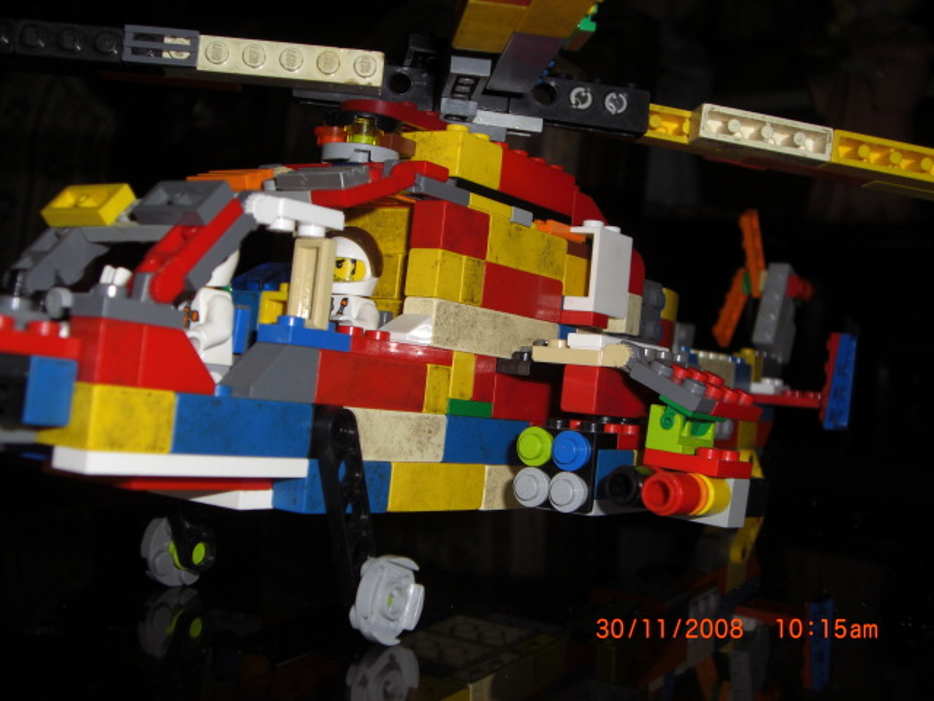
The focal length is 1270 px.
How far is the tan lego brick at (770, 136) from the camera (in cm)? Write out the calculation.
Opposite edges: (691, 122), (833, 142)
Physical size ≈ 3.4 cm
Apparent size = sqrt((833 - 691)^2 + (142 - 122)^2) = 143 px
Distance = focal length * physical size / apparent size = 1270 * 3.4 / 143 = 30.2 cm
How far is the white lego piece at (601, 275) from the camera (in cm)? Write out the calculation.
Opposite edges: (597, 220), (597, 314)
Physical size ≈ 2.2 cm
Apparent size = 314 - 220 = 94 px
Distance = focal length * physical size / apparent size = 1270 * 2.2 / 94 = 29.7 cm
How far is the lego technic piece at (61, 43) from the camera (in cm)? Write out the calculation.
Opposite edges: (0, 36), (122, 46)
Physical size ≈ 2.7 cm
Apparent size = sqrt((122 - 0)^2 + (46 - 36)^2) = 122 px
Distance = focal length * physical size / apparent size = 1270 * 2.7 / 122 = 28.1 cm
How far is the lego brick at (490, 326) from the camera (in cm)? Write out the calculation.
Opposite edges: (403, 307), (557, 338)
Physical size ≈ 3.4 cm
Apparent size = sqrt((557 - 403)^2 + (338 - 307)^2) = 157 px
Distance = focal length * physical size / apparent size = 1270 * 3.4 / 157 = 27.5 cm
